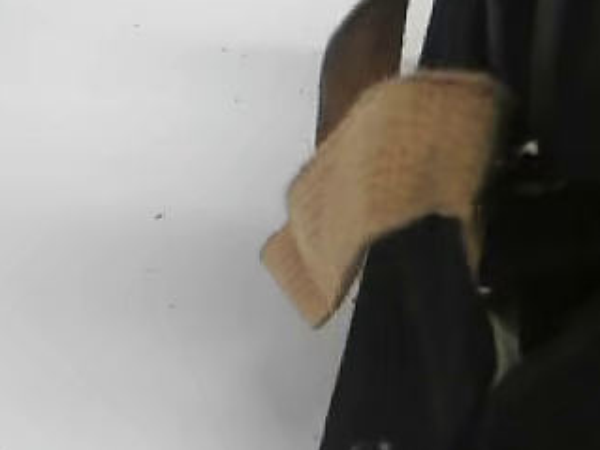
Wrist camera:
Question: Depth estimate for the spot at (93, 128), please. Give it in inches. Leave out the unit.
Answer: 10.9

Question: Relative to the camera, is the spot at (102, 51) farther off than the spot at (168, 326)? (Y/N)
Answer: Y.

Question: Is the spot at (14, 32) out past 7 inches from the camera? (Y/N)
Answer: Y.

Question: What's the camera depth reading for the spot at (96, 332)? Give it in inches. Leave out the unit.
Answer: 9.5

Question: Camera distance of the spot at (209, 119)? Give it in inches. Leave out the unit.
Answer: 10.7

